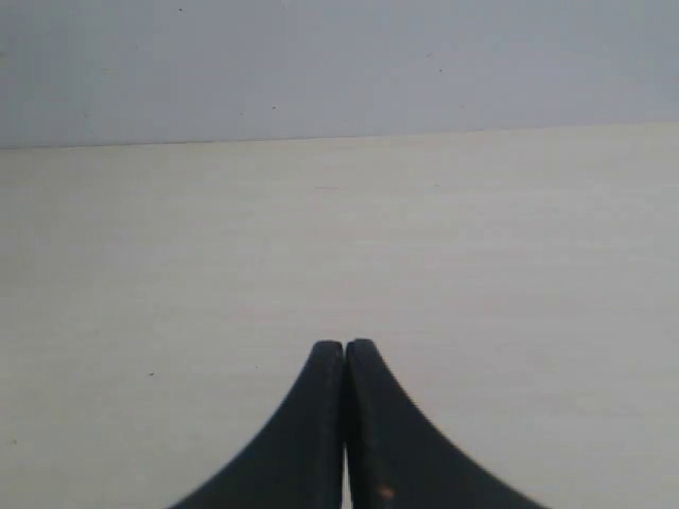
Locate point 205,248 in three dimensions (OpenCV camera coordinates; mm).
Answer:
(-122, 14, 484)

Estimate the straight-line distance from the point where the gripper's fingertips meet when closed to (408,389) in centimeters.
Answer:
23.2

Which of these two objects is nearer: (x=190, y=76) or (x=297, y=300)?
(x=297, y=300)

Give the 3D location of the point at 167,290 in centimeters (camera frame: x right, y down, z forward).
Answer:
(-14.1, 4.7, 43.5)

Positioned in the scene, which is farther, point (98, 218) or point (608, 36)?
point (608, 36)

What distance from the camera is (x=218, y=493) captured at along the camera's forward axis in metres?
0.062

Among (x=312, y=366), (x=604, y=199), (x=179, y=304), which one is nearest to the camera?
(x=312, y=366)

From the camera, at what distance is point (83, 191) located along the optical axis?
59.0cm

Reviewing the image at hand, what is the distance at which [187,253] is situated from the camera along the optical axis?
18.80 inches

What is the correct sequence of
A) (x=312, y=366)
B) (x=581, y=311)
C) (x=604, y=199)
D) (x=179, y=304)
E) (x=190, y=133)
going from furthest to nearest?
1. (x=190, y=133)
2. (x=604, y=199)
3. (x=179, y=304)
4. (x=581, y=311)
5. (x=312, y=366)

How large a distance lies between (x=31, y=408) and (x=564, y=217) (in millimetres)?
459

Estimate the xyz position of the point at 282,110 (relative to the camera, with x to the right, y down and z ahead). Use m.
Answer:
(-0.070, -0.156, 0.667)

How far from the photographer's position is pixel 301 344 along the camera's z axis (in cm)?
37.6

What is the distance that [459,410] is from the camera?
323 millimetres

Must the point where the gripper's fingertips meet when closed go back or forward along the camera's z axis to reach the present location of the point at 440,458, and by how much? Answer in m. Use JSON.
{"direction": "back", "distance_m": 0.048}

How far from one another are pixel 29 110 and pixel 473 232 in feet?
1.916

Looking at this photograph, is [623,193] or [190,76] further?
[190,76]

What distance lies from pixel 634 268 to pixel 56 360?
17.66 inches

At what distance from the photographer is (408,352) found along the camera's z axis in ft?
1.192

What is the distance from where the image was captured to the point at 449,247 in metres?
0.466

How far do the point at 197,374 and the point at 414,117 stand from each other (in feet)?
1.430

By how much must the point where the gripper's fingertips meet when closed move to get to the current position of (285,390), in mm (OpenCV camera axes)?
(-35, 69, 222)

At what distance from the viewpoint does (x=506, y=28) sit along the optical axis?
0.598m

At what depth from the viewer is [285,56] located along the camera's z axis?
2.059ft

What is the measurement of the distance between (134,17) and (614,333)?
0.587 meters

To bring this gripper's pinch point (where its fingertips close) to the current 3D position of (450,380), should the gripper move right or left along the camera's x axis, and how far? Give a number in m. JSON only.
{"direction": "right", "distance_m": 0.072}

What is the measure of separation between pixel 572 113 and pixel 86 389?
603 millimetres
